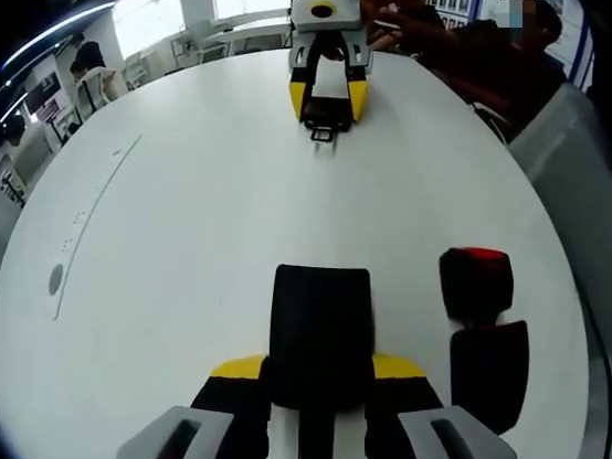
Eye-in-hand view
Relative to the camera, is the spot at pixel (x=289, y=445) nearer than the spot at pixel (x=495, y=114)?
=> Yes
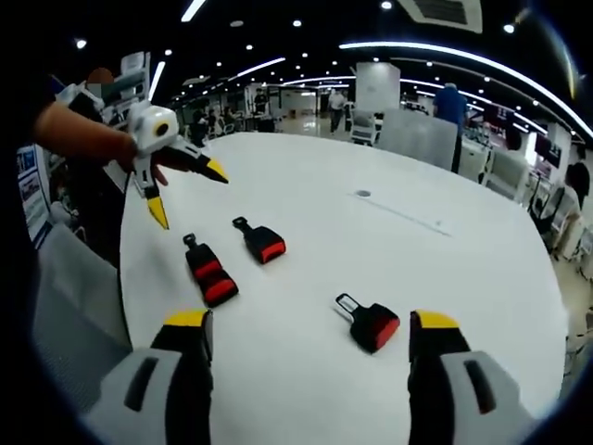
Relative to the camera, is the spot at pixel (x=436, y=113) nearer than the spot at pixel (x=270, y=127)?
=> Yes
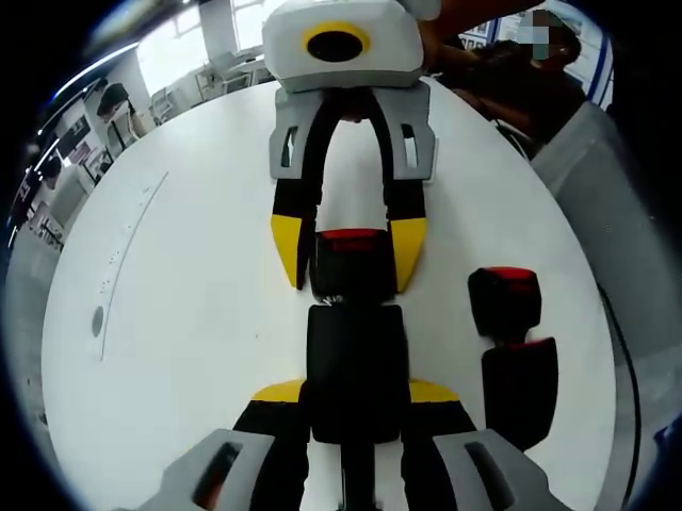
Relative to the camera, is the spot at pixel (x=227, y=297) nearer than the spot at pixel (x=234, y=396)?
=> No
